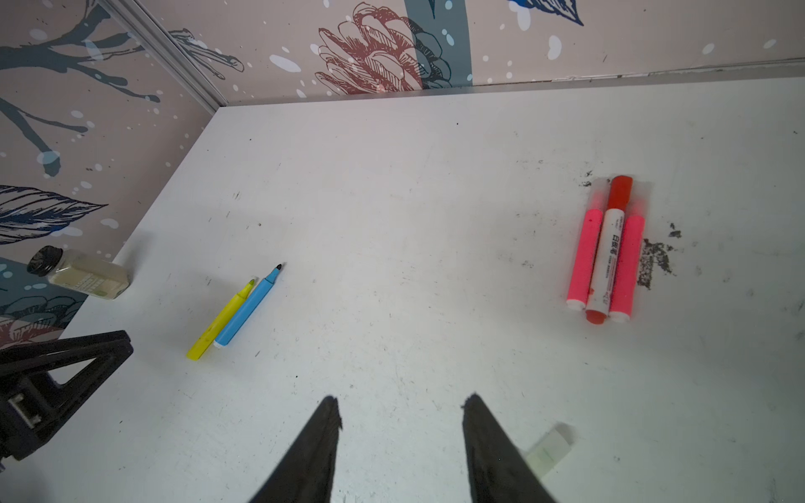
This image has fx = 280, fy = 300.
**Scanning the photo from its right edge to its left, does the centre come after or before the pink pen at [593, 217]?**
After

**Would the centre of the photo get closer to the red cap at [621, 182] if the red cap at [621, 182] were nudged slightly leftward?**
Yes

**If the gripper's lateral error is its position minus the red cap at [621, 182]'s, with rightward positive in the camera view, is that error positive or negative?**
Negative

